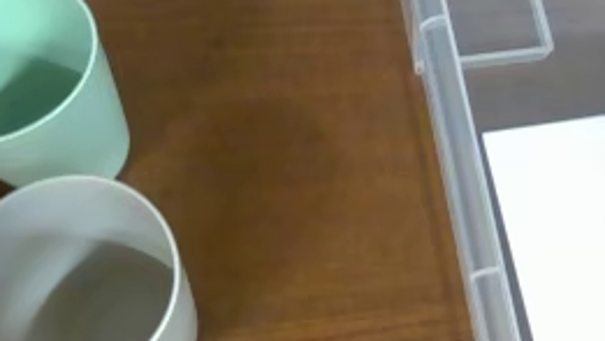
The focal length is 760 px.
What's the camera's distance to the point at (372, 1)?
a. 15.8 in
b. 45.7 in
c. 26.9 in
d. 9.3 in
a
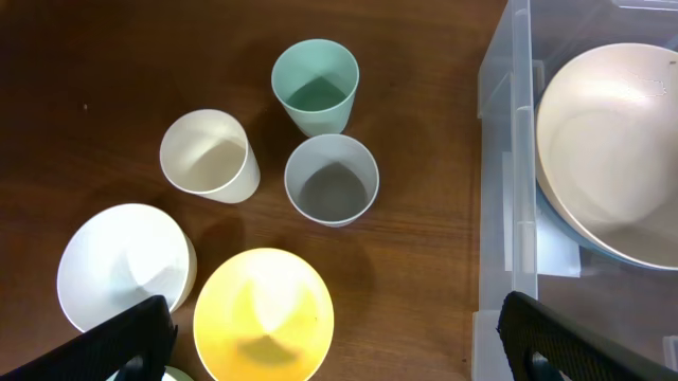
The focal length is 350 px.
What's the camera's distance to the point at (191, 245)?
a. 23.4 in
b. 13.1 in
b
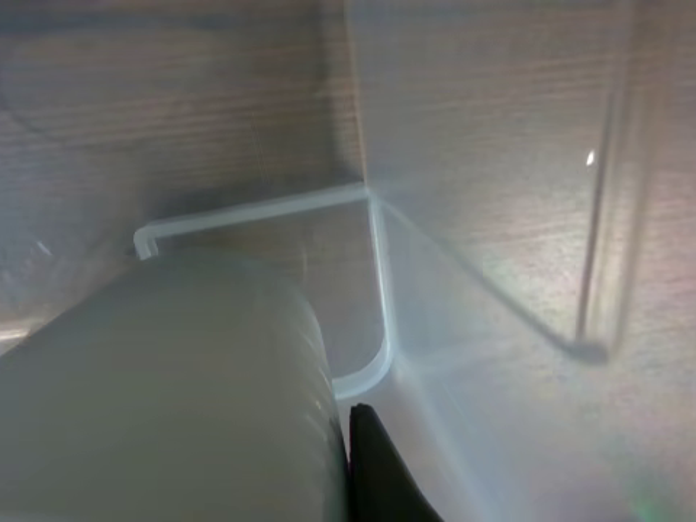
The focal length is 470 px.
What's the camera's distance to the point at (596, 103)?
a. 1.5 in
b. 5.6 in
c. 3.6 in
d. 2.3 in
b
